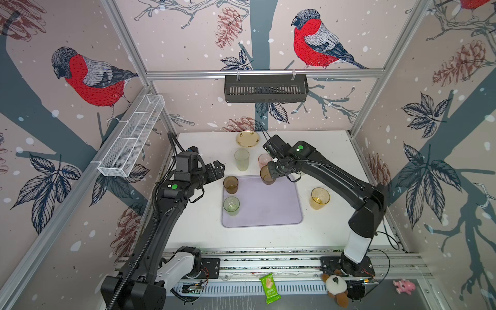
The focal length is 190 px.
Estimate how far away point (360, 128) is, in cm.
119.7
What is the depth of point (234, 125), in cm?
123.0
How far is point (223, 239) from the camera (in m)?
0.84
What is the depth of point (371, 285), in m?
0.70
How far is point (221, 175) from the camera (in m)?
0.68
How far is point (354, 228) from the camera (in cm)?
50.1
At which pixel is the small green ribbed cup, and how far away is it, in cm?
(231, 203), 90.7 cm
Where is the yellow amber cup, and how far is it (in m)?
(319, 198), 0.929 m
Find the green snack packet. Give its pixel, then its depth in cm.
(268, 282), 70.1 cm
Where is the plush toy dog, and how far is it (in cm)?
(336, 286), 68.0 cm
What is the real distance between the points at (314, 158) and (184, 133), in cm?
95.0
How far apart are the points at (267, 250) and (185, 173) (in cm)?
51.0
